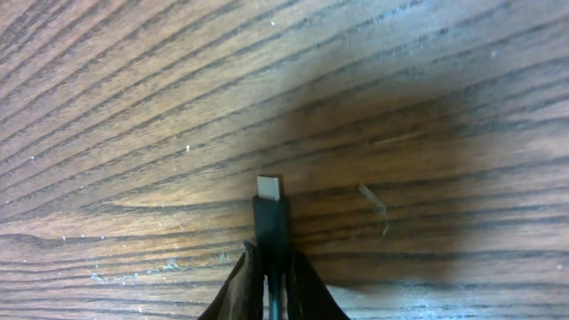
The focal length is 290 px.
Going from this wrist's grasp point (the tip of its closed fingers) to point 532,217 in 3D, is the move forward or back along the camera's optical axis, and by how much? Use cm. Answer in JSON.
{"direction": "back", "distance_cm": 1.9}

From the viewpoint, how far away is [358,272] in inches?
3.64

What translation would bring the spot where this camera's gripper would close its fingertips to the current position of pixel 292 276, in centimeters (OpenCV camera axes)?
(0.3, -0.3, -1.7)

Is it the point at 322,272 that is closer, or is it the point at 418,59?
the point at 418,59

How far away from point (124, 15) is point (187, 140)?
0.049 metres

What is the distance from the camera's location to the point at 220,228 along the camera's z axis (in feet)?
0.345

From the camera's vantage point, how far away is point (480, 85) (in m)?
0.073

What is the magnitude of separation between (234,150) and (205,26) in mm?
41

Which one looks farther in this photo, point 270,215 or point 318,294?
point 270,215

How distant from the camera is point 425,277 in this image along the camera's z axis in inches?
3.41

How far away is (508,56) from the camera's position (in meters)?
0.070

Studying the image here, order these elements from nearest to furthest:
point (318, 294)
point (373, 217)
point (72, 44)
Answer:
1. point (318, 294)
2. point (373, 217)
3. point (72, 44)

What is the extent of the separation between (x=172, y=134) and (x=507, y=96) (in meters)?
0.101

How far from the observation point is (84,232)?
0.127 meters

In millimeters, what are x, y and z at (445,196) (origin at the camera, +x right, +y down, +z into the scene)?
(46, 11, 81)

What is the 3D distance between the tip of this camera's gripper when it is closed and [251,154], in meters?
0.038

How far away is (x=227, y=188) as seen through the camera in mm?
101

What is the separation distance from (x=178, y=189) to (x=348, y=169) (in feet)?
0.205

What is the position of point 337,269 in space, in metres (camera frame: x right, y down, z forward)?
(0.018, 0.036, 0.094)

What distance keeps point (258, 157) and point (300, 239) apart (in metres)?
0.031

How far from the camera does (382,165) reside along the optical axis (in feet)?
0.276

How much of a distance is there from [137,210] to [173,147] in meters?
0.033

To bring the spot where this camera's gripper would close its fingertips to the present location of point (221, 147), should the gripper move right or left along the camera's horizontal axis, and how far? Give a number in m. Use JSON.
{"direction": "left", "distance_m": 0.020}

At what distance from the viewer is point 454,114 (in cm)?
7.6

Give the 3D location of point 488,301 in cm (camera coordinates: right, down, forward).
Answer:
(6.0, 4.1, 8.2)

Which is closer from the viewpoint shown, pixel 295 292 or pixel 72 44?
pixel 295 292

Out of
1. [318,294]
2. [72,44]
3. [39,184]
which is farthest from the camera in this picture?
[39,184]
